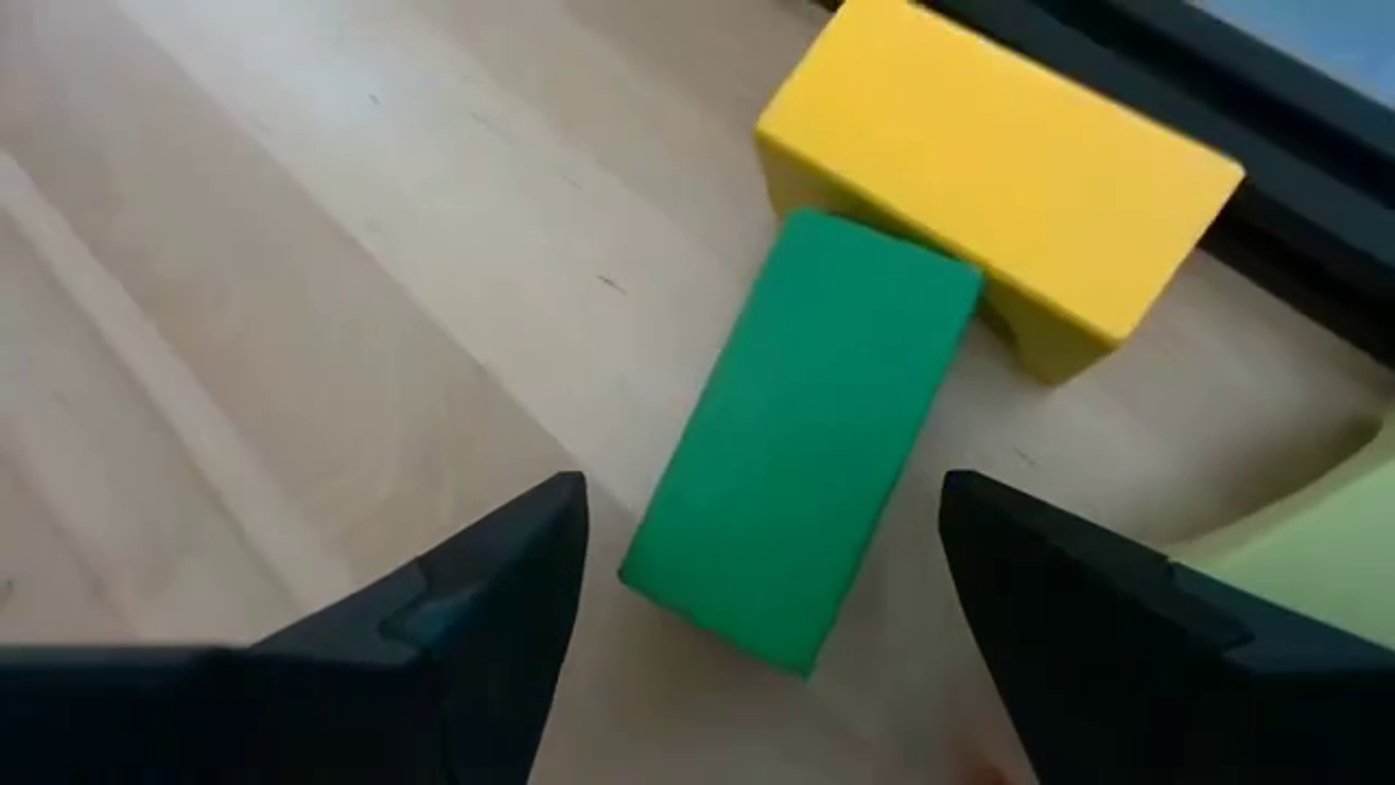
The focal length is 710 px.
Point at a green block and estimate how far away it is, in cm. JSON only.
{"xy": [807, 437], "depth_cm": 9.7}
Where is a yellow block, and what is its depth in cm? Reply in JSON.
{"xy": [1003, 177], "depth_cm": 9.8}
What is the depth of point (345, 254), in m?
0.156
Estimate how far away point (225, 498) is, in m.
0.152
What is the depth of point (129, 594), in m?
0.154
